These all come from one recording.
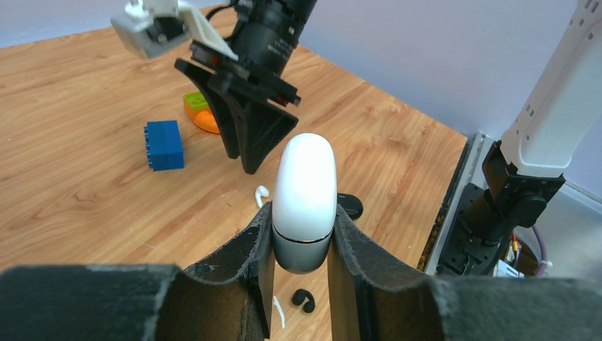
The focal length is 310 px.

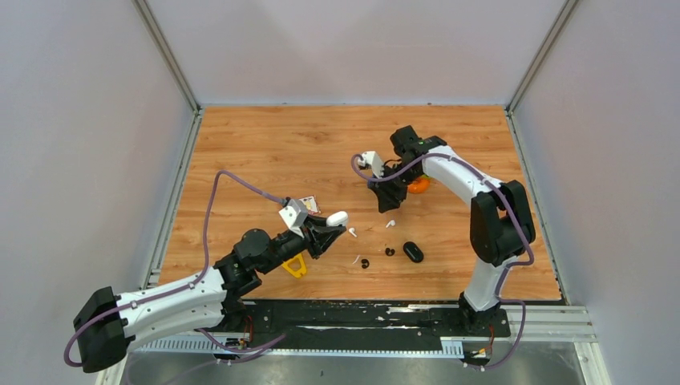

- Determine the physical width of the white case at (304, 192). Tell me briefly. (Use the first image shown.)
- About 0.023 meters across.
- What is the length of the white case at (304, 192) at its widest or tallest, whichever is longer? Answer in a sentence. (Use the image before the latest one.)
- I'd say 0.053 meters.
